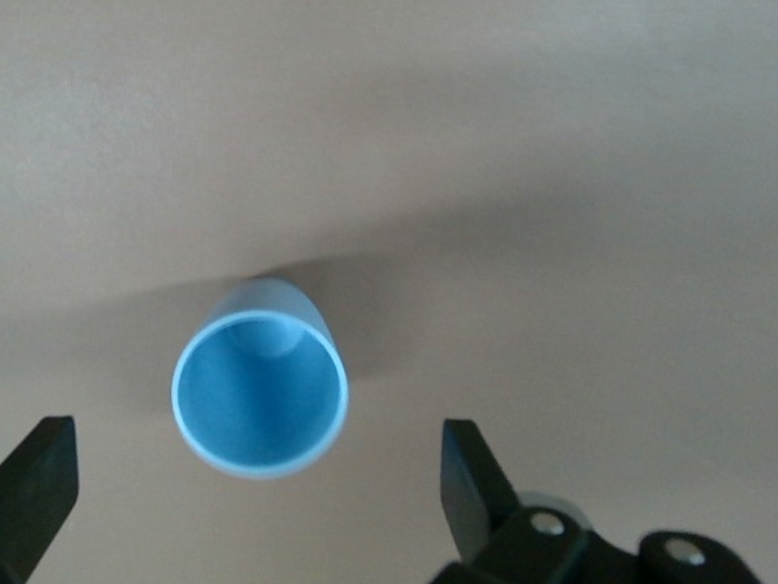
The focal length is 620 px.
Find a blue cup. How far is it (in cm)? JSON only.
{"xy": [260, 391], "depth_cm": 34.0}
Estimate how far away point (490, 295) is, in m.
0.362
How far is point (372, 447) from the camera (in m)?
0.377
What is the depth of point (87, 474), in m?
0.375
